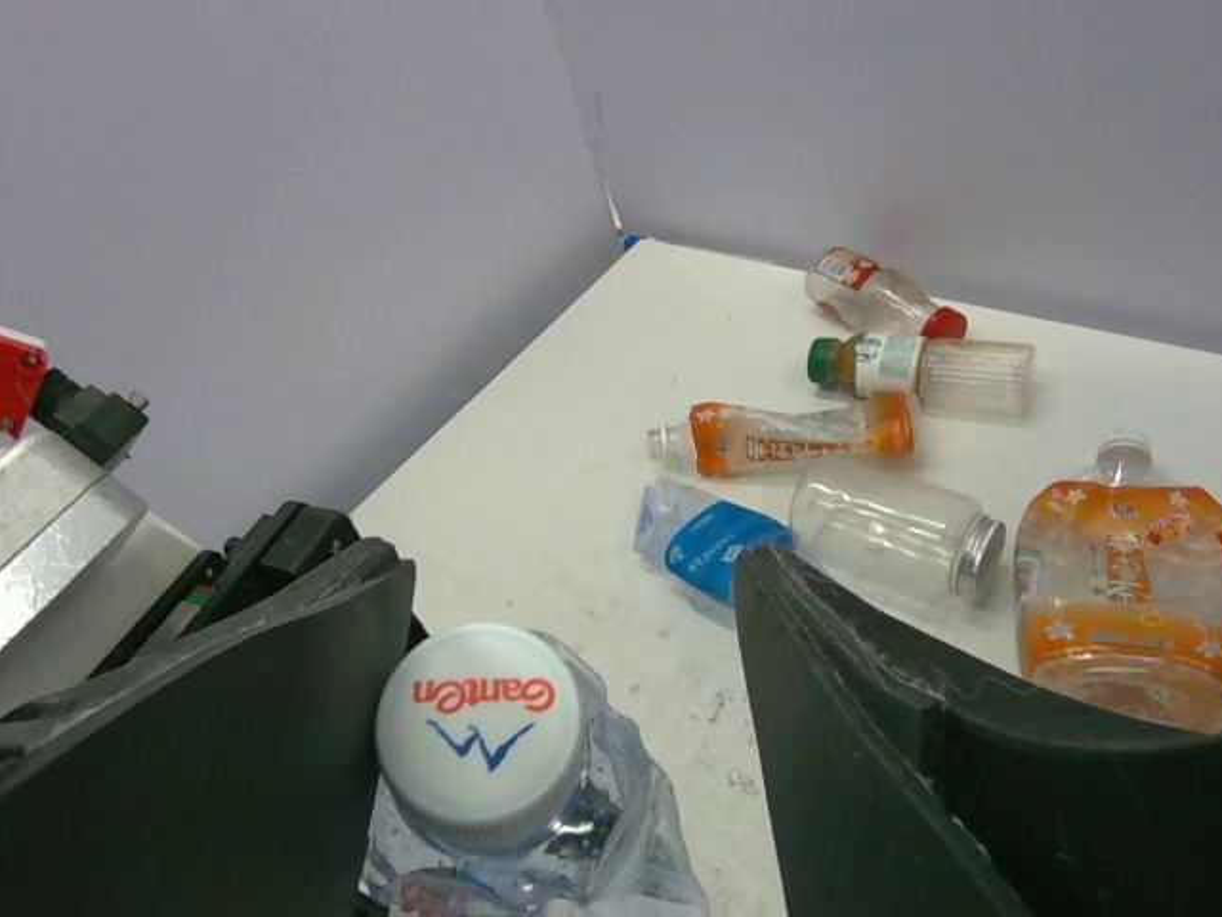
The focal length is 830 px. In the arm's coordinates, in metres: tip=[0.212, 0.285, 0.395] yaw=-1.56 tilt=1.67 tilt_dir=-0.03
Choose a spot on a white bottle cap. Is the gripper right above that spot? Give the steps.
White bottle cap: at (478, 721)
Where the gripper would land: below the picture
Offset right in the picture ≈ -0.010 m
Offset up in the picture ≈ -0.035 m, after correcting for the viewing angle (in raw pixels, the point is above the landing spot)
Picture right, in the arm's axes = (cos(yaw), sin(yaw)) = (cos(-1.56), sin(-1.56)) = (0.011, -1.000)
Picture up, in the arm's axes = (-sin(yaw), cos(yaw)) = (1.000, 0.011)
Move = offset right · picture right + offset up · picture up = -0.010 · (0.011, -1.000) + (-0.035) · (1.000, 0.011) = (-0.035, 0.010) m
New position = tip + move = (0.212, 0.285) + (-0.035, 0.010) = (0.177, 0.295) m
Distance to move = √((-0.035)² + 0.010²) = 0.036 m
Lined up (within 0.02 m)? 0.036 ≥ 0.02, so no
